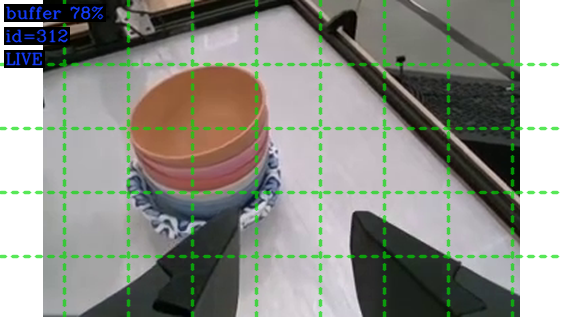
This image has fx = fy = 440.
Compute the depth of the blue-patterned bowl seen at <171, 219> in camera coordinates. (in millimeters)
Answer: I'd say 471 mm.
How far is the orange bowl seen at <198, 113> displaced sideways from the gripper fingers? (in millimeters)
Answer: 73 mm left, approximately.
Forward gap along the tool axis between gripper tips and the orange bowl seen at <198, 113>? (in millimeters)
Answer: 395 mm from the fingertips.
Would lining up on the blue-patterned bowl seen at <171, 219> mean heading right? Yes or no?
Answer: no
